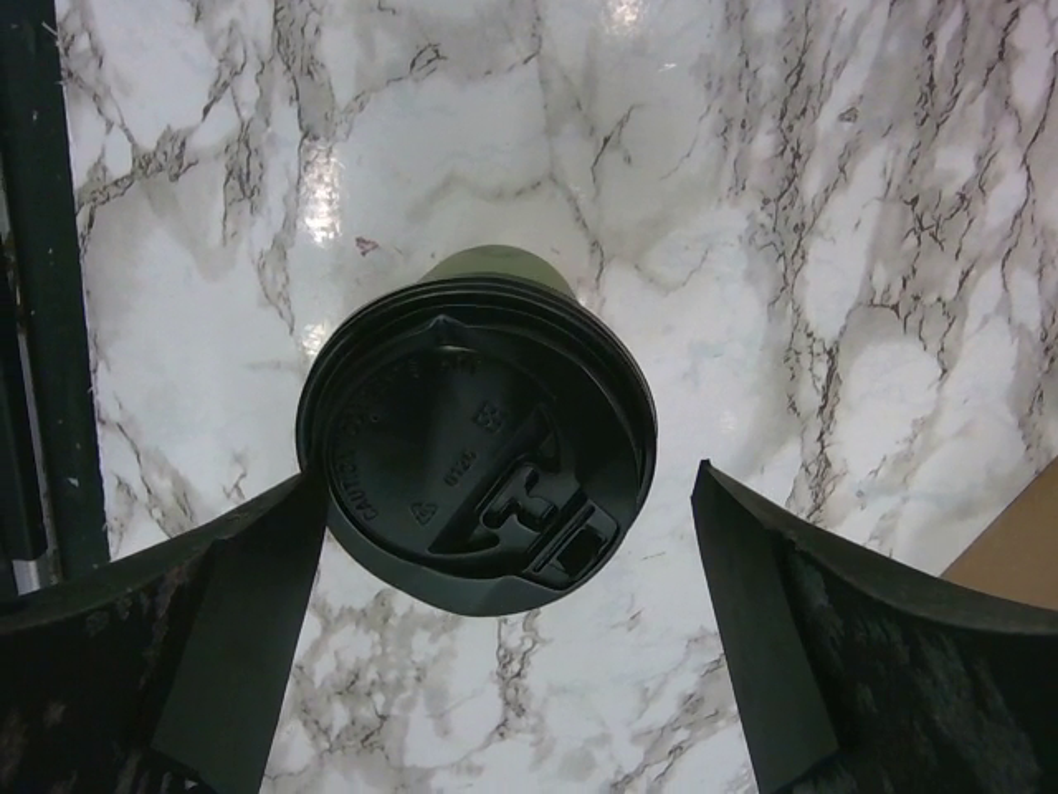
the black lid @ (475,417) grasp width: 8.4 centimetres.
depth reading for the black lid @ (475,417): 14.7 centimetres.
